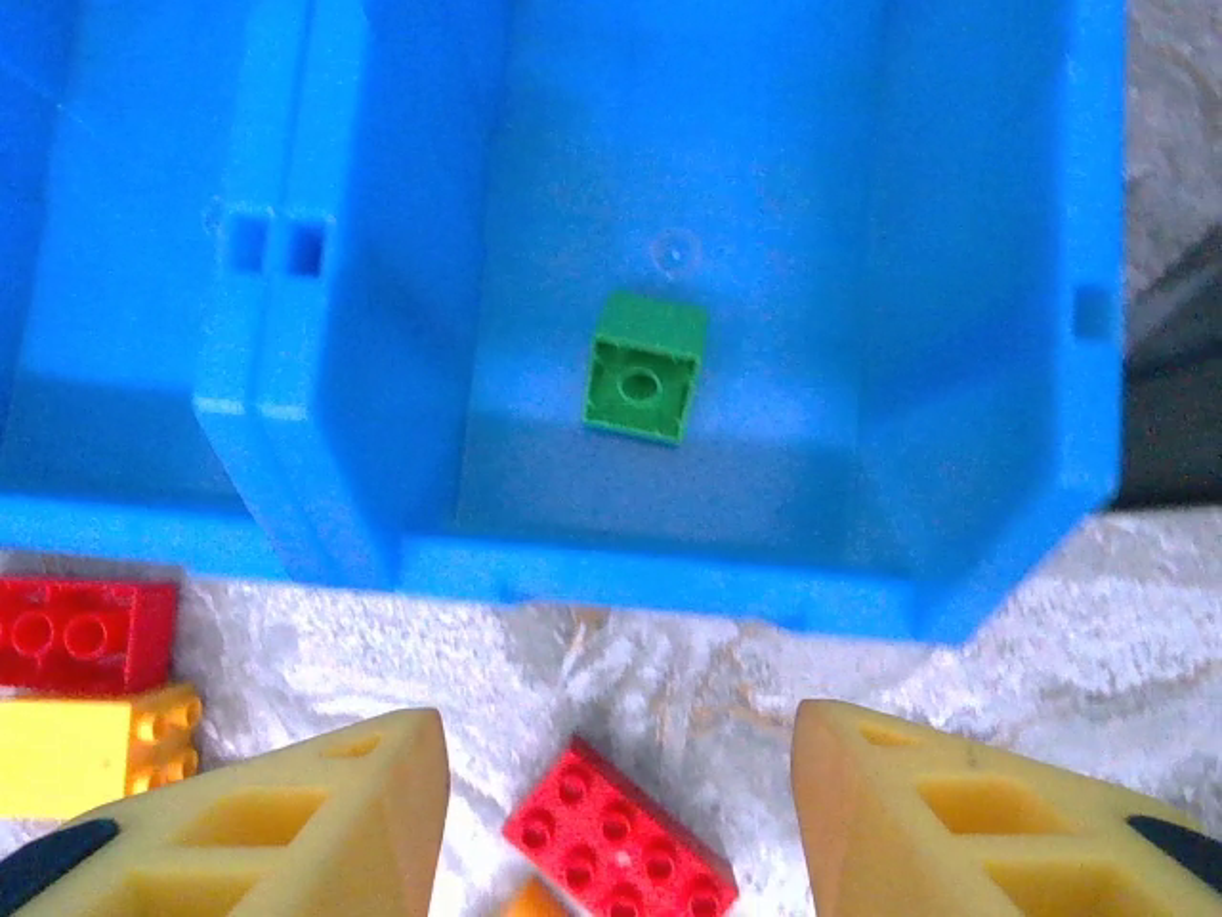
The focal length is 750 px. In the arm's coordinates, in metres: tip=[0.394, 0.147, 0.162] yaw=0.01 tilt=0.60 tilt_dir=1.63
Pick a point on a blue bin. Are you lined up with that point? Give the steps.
Blue bin: at (319, 239)
Where the gripper would land, going straight down: (633, 641)
Error right in the picture ≈ -0.056 m
Error up in the picture ≈ 0.084 m
Picture right, in the arm's axes = (cos(yaw), sin(yaw)) = (cos(0.01), sin(0.01)) = (1.000, 0.010)
Picture up, in the arm's axes = (-sin(yaw), cos(yaw)) = (-0.010, 1.000)
Move = error right × picture right + error up × picture up = -0.056 × (1.000, 0.010) + 0.084 × (-0.010, 1.000) = (-0.057, 0.083) m
Target = tip + move = (0.394, 0.147) + (-0.057, 0.083) = (0.337, 0.230) m
Distance to move = √((-0.057)² + 0.083²) = 0.101 m
Lined up (within 0.02 m)? 0.101 ≥ 0.02, so no
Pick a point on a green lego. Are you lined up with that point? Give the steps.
Green lego: at (646, 358)
Where the gripper would land, going straight down: (633, 641)
Error right in the picture ≈ 0.006 m
Error up in the picture ≈ 0.085 m
Picture right, in the arm's axes = (cos(yaw), sin(yaw)) = (cos(0.01), sin(0.01)) = (1.000, 0.010)
Picture up, in the arm's axes = (-sin(yaw), cos(yaw)) = (-0.010, 1.000)
Move = error right × picture right + error up × picture up = 0.006 × (1.000, 0.010) + 0.085 × (-0.010, 1.000) = (0.005, 0.085) m
Target = tip + move = (0.394, 0.147) + (0.005, 0.085) = (0.399, 0.232) m
Distance to move = √(0.005² + 0.085²) = 0.085 m
Lined up (within 0.02 m)? 0.085 ≥ 0.02, so no
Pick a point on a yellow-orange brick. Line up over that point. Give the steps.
Yellow-orange brick: at (73, 755)
Where the gripper would land, going straight down: (633, 641)
Error right in the picture ≈ -0.155 m
Error up in the picture ≈ -0.026 m
Picture right, in the arm's axes = (cos(yaw), sin(yaw)) = (cos(0.01), sin(0.01)) = (1.000, 0.010)
Picture up, in the arm's axes = (-sin(yaw), cos(yaw)) = (-0.010, 1.000)
Move = error right × picture right + error up × picture up = -0.155 × (1.000, 0.010) + (-0.026) × (-0.010, 1.000) = (-0.155, -0.028) m
Target = tip + move = (0.394, 0.147) + (-0.155, -0.028) = (0.239, 0.119) m
Distance to move = √((-0.155)² + (-0.028)²) = 0.158 m
Lined up before moving (within 0.02 m)? 0.158 ≥ 0.02, so no
